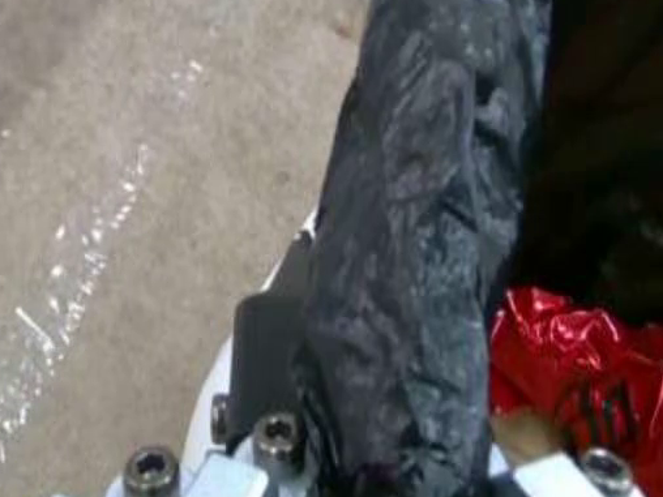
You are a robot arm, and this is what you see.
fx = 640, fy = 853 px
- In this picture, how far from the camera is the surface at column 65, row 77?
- 62.2 cm
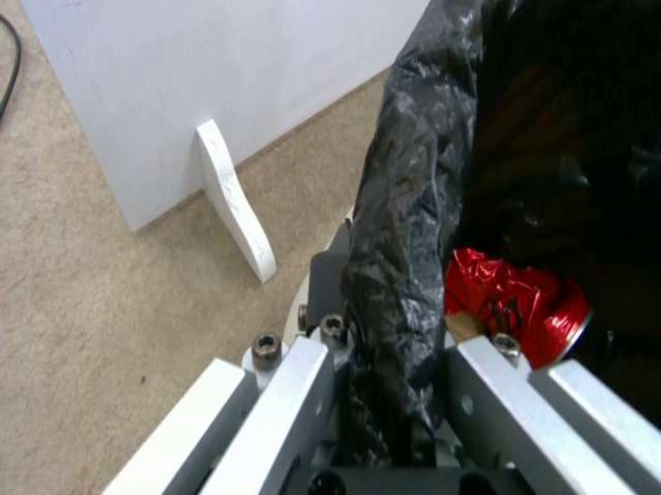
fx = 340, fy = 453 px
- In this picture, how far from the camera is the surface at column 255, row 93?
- 43.6 cm
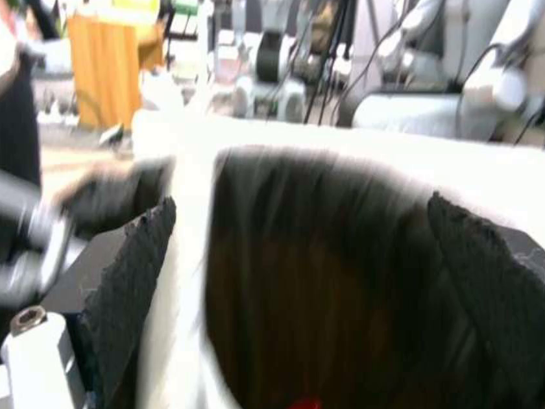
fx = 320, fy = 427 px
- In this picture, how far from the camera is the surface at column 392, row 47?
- 130.6 cm
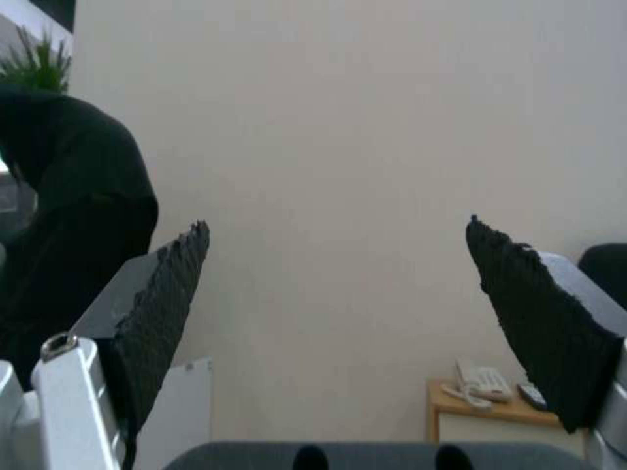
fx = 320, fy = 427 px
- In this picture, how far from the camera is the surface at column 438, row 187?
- 134.1 cm
